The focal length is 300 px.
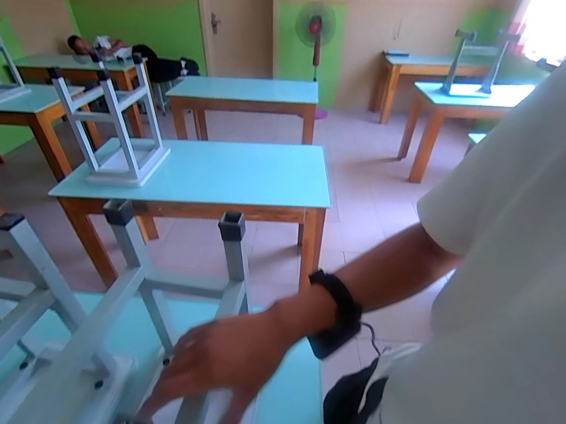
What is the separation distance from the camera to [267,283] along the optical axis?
1.70 m

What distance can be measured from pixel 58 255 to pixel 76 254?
0.09 meters

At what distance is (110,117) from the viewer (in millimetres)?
1121

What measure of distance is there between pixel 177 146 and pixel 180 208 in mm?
482

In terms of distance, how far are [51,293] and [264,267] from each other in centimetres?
134.5

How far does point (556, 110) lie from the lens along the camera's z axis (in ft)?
0.71

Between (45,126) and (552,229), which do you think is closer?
(552,229)

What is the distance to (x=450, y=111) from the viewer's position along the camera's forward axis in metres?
2.47

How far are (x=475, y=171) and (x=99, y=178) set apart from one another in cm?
138.1

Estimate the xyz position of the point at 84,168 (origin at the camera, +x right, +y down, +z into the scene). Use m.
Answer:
(-0.871, -0.191, 1.317)

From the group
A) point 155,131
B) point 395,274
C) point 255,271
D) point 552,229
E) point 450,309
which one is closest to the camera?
point 552,229

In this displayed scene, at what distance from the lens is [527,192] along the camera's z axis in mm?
226

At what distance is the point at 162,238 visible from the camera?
6.626ft

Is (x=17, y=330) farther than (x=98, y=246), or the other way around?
(x=98, y=246)

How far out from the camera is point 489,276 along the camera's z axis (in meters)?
0.24

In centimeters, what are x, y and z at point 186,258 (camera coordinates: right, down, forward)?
(-64.9, 31.5, 201.2)

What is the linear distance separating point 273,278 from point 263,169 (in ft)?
2.10

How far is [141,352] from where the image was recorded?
0.68 meters

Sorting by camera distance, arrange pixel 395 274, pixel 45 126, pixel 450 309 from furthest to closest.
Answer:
1. pixel 45 126
2. pixel 395 274
3. pixel 450 309

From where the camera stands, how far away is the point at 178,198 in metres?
1.58

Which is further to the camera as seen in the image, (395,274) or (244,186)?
(244,186)

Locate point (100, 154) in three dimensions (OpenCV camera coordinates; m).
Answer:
(-0.975, -0.307, 1.600)

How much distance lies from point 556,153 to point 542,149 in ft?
0.04
